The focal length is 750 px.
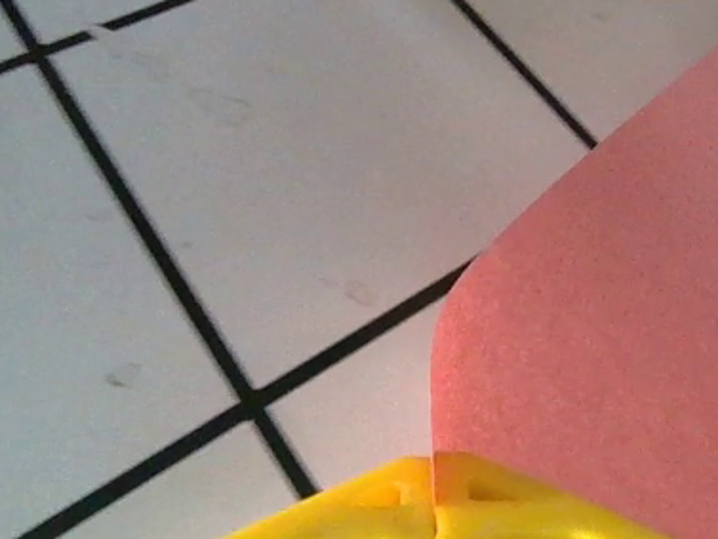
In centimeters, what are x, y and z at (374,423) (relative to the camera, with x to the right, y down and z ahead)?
(0.3, 2.9, 14.6)

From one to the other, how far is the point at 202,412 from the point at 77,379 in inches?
0.96

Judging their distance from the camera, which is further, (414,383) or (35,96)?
(35,96)

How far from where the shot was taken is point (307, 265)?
16.0 cm

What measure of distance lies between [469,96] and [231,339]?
8.3 cm

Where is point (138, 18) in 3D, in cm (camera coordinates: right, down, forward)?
(-5.4, -6.2, 18.6)

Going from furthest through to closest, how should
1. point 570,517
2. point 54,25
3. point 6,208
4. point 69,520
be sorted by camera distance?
point 54,25, point 6,208, point 69,520, point 570,517

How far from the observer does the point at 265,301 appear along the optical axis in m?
0.16

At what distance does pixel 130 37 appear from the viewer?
0.18 meters

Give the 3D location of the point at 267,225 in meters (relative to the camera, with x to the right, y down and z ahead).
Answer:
(-0.019, -0.010, 0.163)

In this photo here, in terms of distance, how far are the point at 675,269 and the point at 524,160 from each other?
1.67 inches

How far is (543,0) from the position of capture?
199mm

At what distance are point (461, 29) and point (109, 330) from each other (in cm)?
11.4

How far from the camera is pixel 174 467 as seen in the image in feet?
0.46

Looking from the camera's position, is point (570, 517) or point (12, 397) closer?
point (570, 517)

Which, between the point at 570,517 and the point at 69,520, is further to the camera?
the point at 69,520

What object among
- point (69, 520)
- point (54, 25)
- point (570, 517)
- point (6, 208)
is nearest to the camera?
point (570, 517)

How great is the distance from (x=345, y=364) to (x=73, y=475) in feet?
0.17

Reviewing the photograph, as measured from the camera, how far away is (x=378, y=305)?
0.515 ft

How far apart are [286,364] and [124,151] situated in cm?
6.1

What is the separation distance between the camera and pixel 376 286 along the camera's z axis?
15.9cm

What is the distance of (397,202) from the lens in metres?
0.17

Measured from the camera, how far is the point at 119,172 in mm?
166
